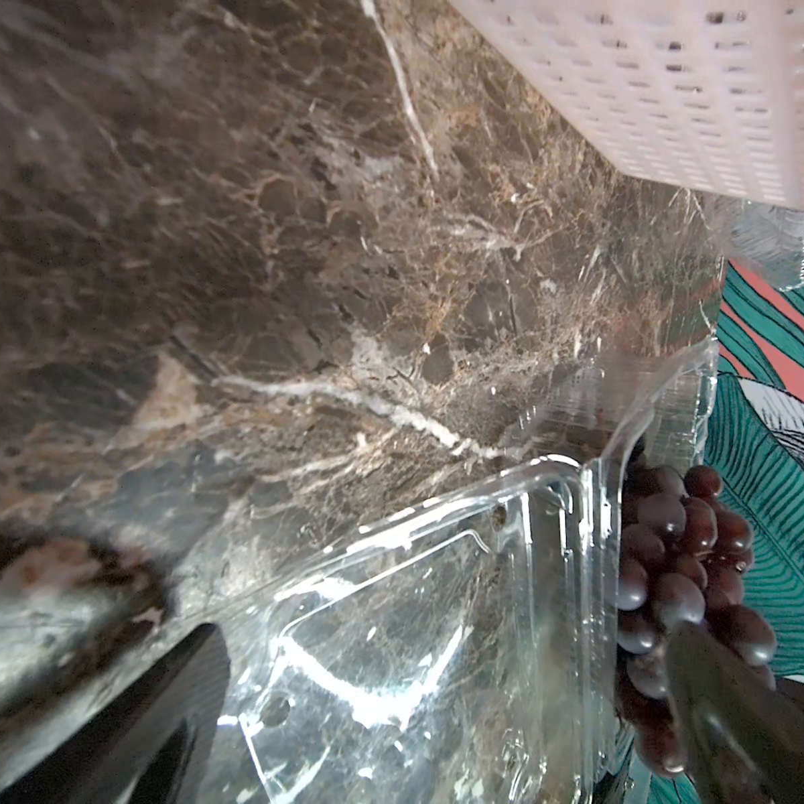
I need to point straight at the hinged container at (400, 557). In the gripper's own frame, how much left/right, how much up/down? 1.4 centimetres to the left / 3.2 centimetres down
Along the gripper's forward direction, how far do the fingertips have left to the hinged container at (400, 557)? 5.4 centimetres
